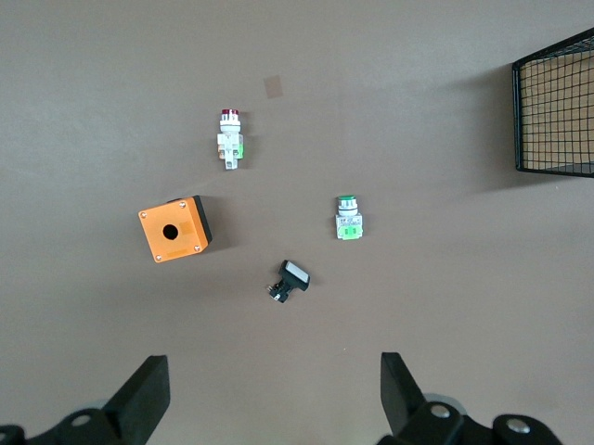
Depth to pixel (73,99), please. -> It's about 524 mm away.
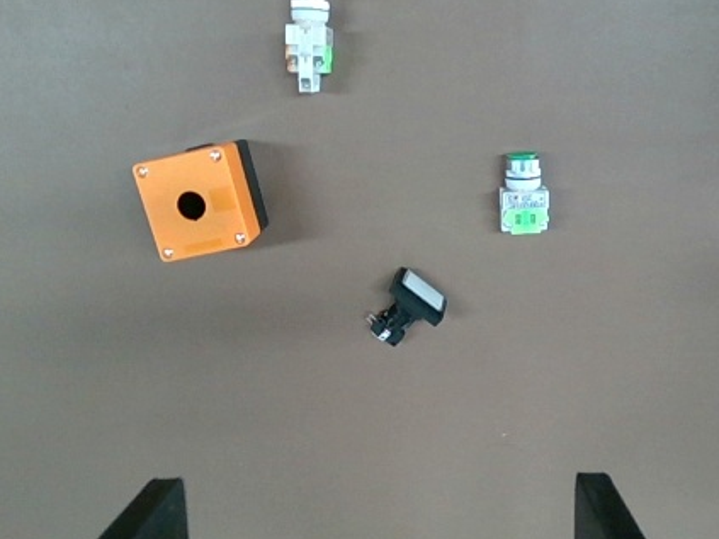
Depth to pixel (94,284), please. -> It's about 603 mm away.
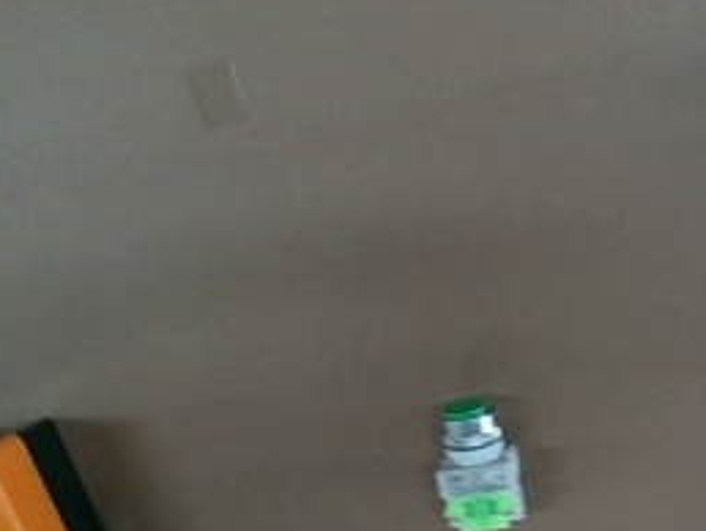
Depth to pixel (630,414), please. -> It's about 524 mm away.
